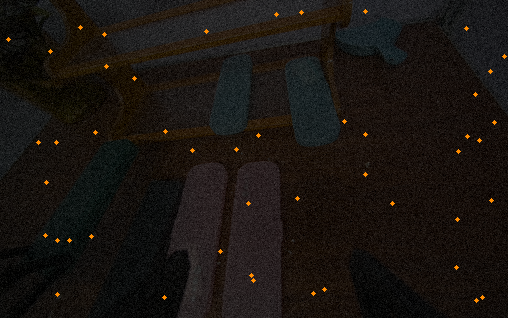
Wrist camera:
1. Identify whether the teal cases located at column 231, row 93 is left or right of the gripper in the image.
left
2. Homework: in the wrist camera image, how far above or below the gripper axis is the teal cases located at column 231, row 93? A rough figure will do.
up 35 millimetres
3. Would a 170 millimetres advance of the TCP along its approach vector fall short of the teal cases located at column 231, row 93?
yes
